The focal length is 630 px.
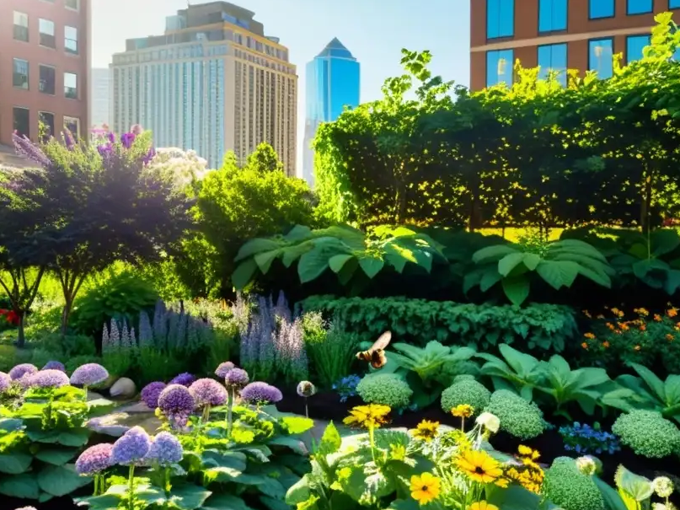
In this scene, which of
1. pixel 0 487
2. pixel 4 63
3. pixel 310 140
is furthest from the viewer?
pixel 4 63

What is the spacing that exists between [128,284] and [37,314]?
1.40m

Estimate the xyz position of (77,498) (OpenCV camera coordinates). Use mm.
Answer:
(-849, 787, 2064)

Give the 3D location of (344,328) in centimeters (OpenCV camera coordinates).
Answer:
(3, 56, 479)

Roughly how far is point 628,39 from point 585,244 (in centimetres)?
2139

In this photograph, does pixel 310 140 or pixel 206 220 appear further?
pixel 310 140

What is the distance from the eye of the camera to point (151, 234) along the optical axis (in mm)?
5473

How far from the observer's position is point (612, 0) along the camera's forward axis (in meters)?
23.4

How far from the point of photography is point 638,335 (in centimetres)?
434

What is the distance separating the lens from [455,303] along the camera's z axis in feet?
16.0

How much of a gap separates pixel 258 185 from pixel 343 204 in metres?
1.06

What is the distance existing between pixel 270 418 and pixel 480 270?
2812 millimetres

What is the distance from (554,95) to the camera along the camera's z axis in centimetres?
587

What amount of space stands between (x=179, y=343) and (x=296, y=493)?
284cm

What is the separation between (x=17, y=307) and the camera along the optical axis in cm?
571

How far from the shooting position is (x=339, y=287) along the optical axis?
5649 millimetres

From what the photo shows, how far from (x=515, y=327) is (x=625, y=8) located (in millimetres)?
23338

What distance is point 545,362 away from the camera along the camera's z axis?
12.5 feet

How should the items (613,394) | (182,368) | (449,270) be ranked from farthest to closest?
1. (449,270)
2. (182,368)
3. (613,394)

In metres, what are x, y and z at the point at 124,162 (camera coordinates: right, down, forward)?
(-1.85, -0.80, 5.41)

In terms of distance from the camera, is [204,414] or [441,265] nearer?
[204,414]

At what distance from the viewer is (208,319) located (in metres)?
5.13

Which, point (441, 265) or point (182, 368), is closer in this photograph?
point (182, 368)
